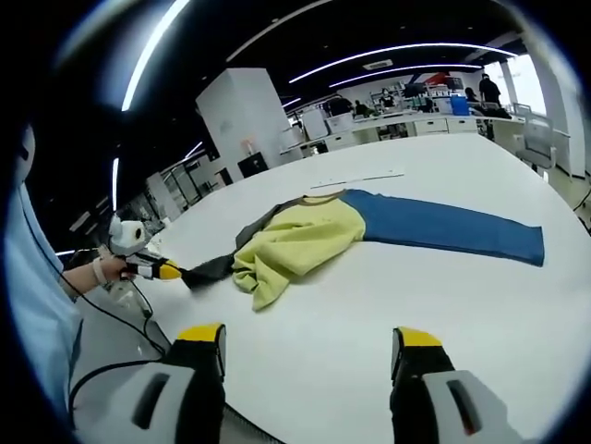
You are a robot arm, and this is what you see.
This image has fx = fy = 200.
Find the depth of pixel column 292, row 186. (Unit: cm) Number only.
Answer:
70.6
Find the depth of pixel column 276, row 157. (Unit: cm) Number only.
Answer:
287.8
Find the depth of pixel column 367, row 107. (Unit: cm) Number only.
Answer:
432.3
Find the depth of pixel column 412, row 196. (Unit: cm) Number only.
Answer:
34.9
